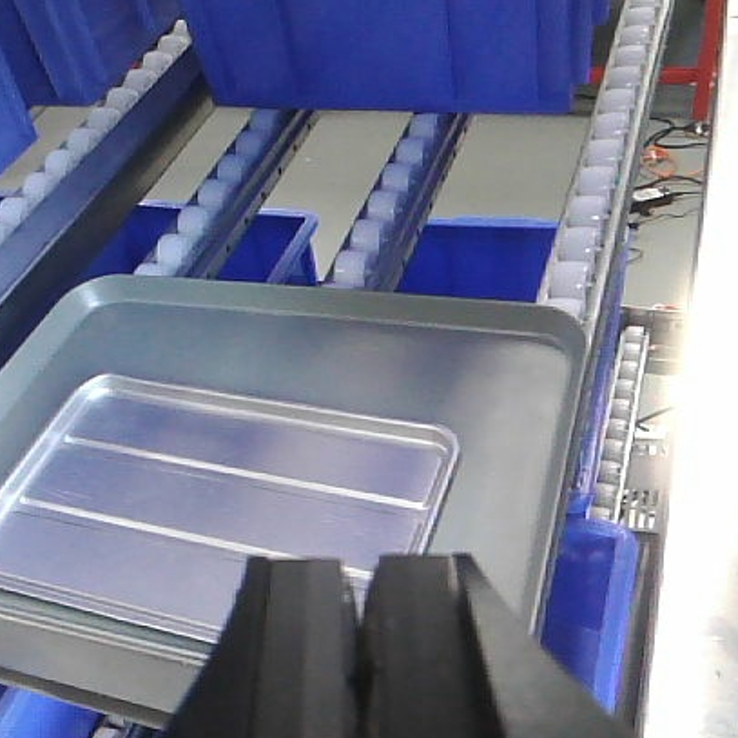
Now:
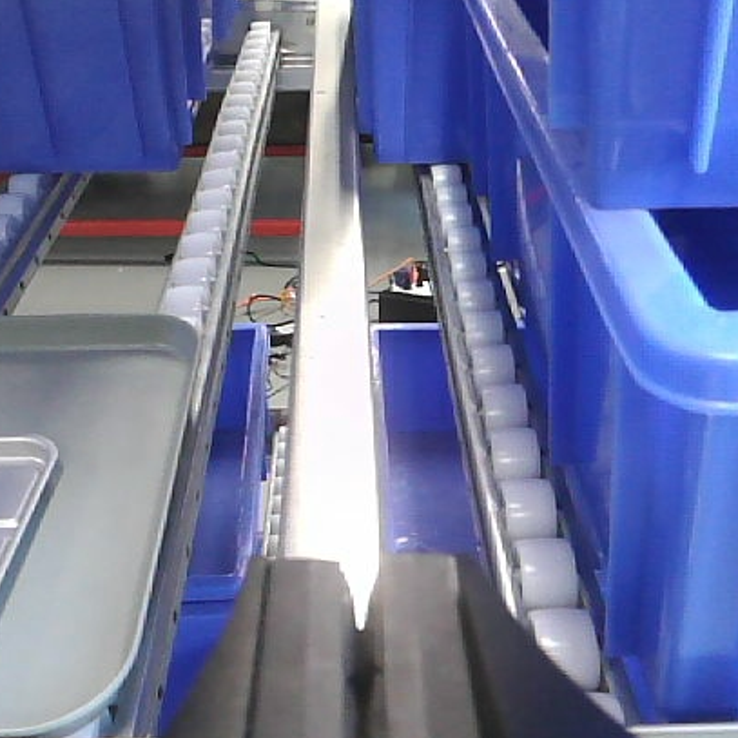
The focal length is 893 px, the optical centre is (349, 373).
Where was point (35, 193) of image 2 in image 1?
[433, 134]
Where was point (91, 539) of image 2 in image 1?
[486, 534]
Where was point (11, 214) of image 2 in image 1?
[413, 161]
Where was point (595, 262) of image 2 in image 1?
out of view
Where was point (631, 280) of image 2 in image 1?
out of view
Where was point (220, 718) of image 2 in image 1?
on the gripper
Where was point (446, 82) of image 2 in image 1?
out of view
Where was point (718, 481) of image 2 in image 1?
out of view
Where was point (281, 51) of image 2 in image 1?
out of view
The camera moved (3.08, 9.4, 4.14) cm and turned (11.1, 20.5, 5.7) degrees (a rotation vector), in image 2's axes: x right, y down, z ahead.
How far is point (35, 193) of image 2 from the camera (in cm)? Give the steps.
Same point in image 1: (433, 134)
Lens distortion: small
Corrected for the turn = (433, 134) rotated by (-11.1, -20.5, -5.7) degrees = (94, 318)
Parallax in y = 318 − 193 = 125 px
Pixels from centre = 318 − 373 = -55 px
Depth = (focal length × move down − pixels from centre × move ahead) ÷ parallax = (893 × 9.4 − (-55) × 4.14) ÷ 125 = (8394.2 − (-227.7)) ÷ 125 = 8621.9 ÷ 125 = 69.0 cm
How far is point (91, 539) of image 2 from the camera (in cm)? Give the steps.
Same point in image 1: (486, 534)
Lens distortion: small
Corrected for the turn = (486, 534) rotated by (-11.1, -20.5, -5.7) degrees = (187, 726)
Parallax in y = 726 − 539 = 187 px
Pixels from centre = 726 − 373 = 353 px
Depth = (focal length × move down − pixels from centre × move ahead) ÷ parallax = (893 × 9.4 − 353 × 4.14) ÷ 187 = (8394.2 − 1461.42) ÷ 187 = 6932.78 ÷ 187 = 37.1 cm
